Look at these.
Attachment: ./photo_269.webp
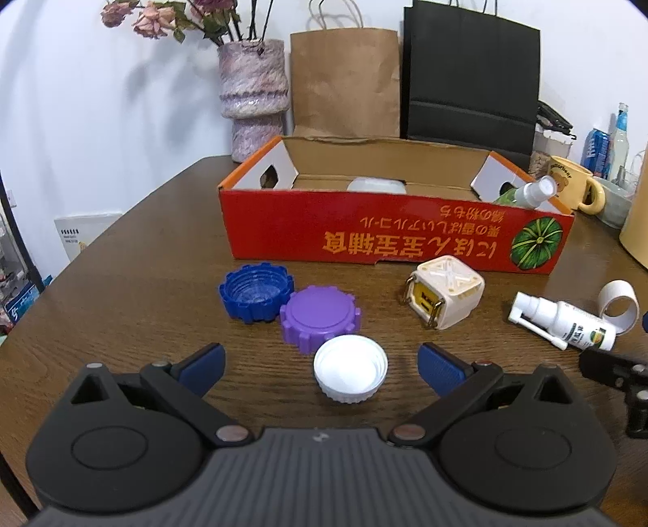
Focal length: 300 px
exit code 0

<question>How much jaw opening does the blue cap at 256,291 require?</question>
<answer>0.053 m</answer>
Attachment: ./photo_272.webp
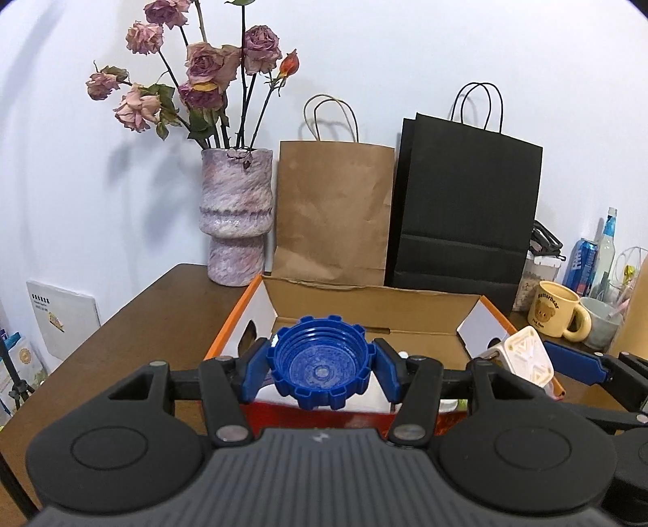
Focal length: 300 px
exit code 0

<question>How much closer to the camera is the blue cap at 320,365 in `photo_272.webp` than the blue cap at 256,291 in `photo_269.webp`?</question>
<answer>0.076 m</answer>
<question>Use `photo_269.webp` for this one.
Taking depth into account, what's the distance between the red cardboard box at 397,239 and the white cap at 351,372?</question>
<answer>0.129 m</answer>
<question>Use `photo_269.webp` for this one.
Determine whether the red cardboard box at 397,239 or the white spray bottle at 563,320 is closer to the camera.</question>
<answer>the white spray bottle</answer>
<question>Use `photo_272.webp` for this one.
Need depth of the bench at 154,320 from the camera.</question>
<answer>0.399 m</answer>
